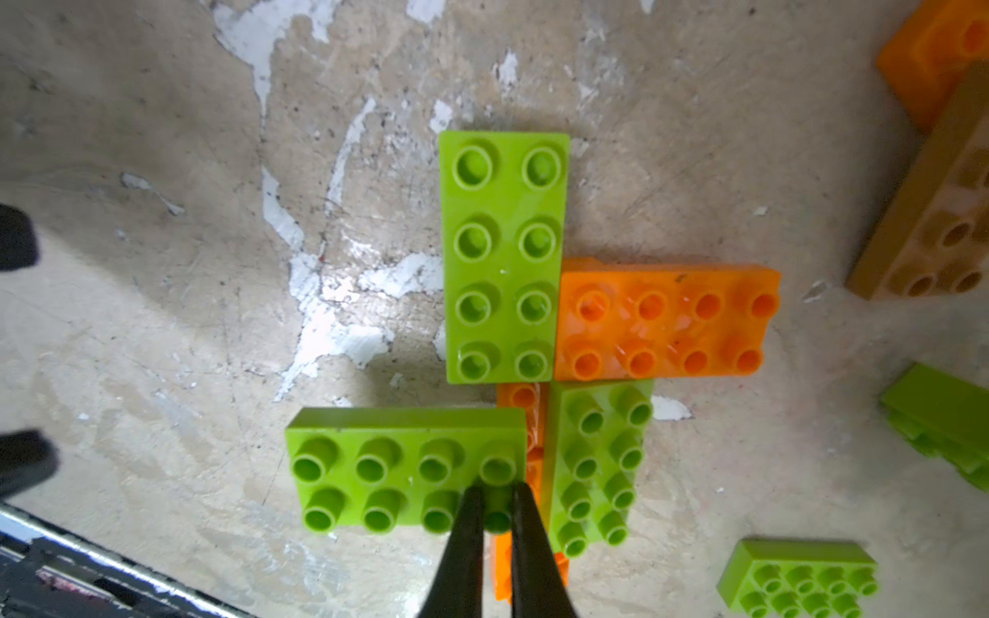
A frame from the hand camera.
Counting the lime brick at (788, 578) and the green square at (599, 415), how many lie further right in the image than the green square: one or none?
One
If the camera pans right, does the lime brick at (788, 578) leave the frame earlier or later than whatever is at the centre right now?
Later
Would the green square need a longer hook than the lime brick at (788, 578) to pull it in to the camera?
No
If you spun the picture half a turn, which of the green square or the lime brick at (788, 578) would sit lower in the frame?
The green square
